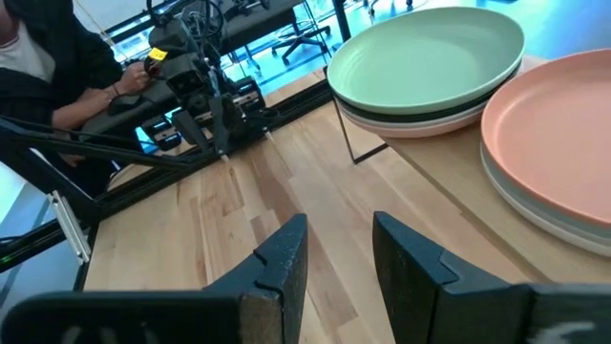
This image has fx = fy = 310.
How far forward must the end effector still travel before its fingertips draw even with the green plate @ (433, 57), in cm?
28.8 centimeters
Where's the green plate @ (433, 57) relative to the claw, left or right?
right
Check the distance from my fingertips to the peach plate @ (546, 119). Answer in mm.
240 millimeters
